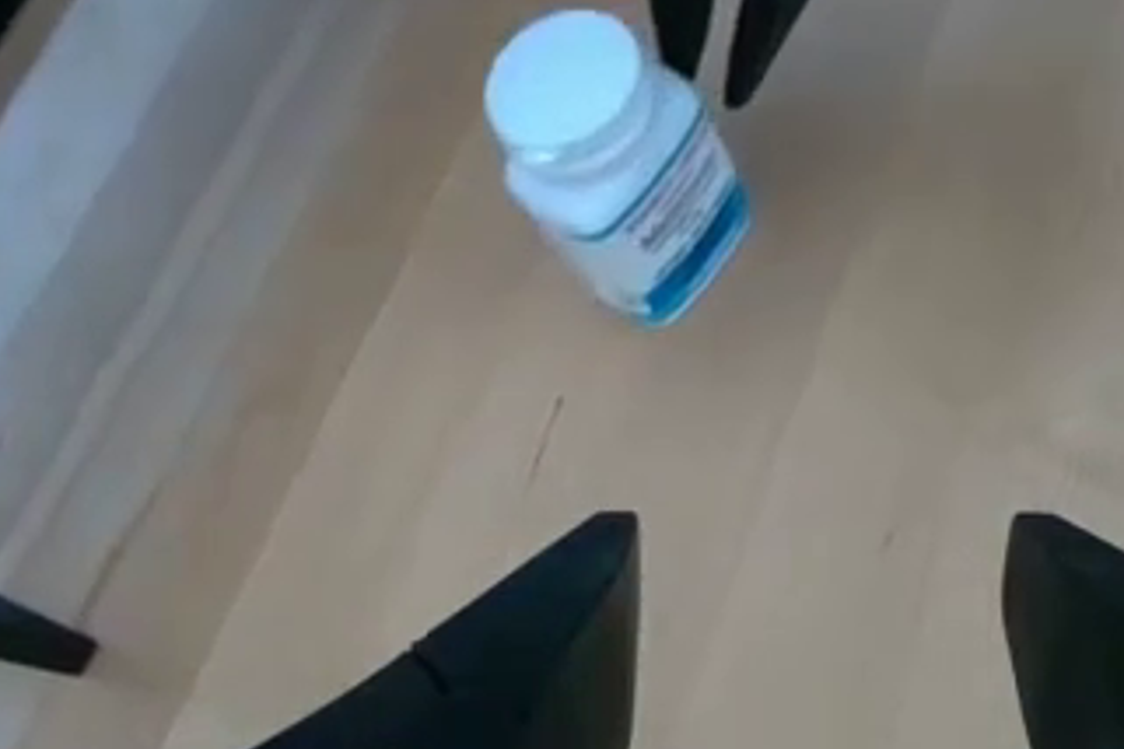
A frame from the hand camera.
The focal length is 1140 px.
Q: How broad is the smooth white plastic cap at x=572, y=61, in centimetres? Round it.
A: Probably around 4 centimetres.
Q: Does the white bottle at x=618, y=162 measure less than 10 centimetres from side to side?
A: Yes
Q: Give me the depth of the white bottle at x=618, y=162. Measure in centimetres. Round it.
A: It's roughly 27 centimetres from the lens.
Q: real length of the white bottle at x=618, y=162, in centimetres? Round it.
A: I'd put the white bottle at x=618, y=162 at 9 centimetres.
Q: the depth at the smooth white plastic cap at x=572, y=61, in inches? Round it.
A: The camera is 10 inches from the smooth white plastic cap at x=572, y=61.
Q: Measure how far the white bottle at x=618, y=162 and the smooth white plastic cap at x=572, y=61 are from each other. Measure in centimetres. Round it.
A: Somewhere around 3 centimetres.
